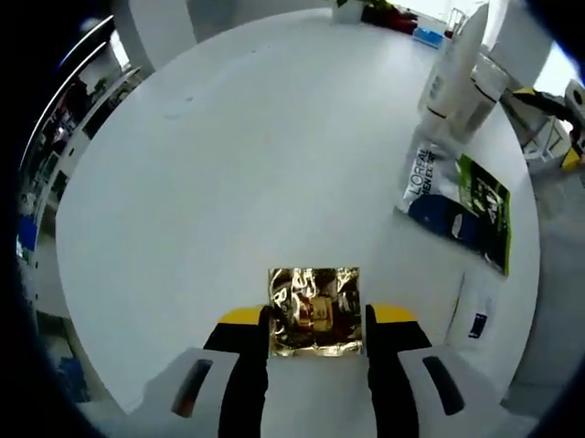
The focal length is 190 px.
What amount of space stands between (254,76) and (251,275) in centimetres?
29.3

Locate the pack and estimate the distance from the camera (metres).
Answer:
(462,214), 0.140 metres

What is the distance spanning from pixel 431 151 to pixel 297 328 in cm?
20.9

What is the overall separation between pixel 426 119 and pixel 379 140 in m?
0.07

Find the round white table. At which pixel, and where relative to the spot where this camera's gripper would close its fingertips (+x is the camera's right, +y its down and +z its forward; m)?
(228,155), offset (-0.078, -0.119, 0.045)

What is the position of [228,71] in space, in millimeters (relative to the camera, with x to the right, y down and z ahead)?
(-154, -284, 248)

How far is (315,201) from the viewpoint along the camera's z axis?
15.0 centimetres

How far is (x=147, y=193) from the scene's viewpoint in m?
0.16

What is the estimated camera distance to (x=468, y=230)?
0.442 feet

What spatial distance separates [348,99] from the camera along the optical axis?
19.8 cm

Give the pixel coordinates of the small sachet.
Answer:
(475, 315)

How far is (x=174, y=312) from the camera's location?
0.12m

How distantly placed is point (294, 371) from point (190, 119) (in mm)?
307

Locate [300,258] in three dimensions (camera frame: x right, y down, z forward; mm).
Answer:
(-8, 24, 135)

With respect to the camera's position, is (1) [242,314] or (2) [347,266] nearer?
(1) [242,314]

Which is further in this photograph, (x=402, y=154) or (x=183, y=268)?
(x=402, y=154)

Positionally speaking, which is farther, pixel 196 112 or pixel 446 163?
pixel 196 112

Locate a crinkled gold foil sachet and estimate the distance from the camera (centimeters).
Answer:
(315, 310), 12.2 centimeters

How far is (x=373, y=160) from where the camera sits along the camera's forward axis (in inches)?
6.44

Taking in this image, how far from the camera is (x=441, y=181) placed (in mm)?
153

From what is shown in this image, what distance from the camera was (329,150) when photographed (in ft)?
0.55
